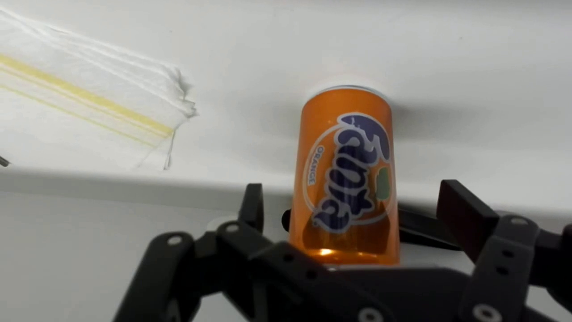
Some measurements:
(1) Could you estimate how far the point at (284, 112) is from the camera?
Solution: 0.219 meters
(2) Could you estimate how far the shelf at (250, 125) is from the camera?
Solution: 0.238 meters
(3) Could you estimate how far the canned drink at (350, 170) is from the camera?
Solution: 0.167 meters
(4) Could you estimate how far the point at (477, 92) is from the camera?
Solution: 0.186 meters
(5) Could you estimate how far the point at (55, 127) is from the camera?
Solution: 0.266 meters
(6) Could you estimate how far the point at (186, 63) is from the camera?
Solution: 0.187 meters
